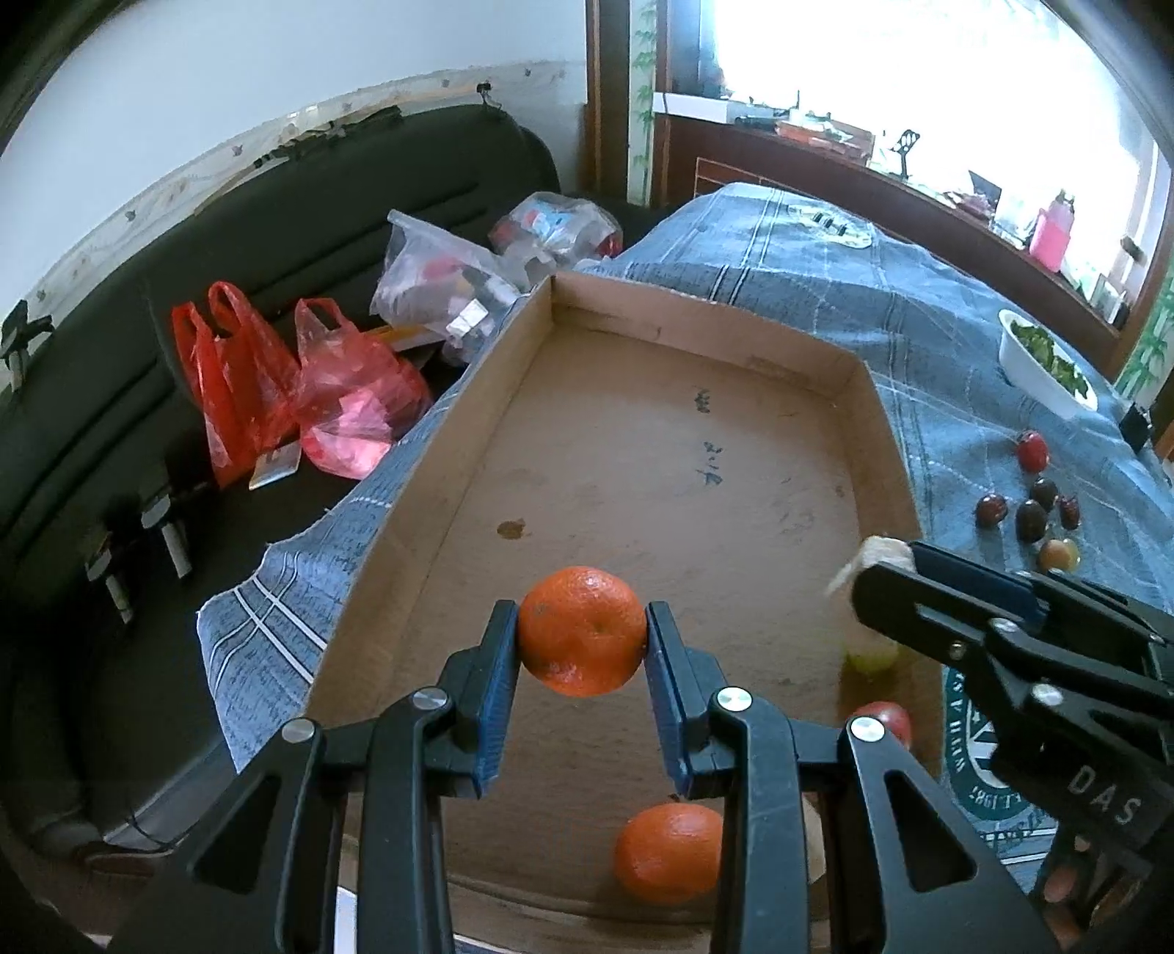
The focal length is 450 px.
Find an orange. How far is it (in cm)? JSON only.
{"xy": [580, 624], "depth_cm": 10.3}
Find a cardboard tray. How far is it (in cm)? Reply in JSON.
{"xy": [703, 452], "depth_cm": 21.9}
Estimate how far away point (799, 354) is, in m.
0.249
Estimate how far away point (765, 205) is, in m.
0.471
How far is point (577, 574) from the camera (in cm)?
11.3
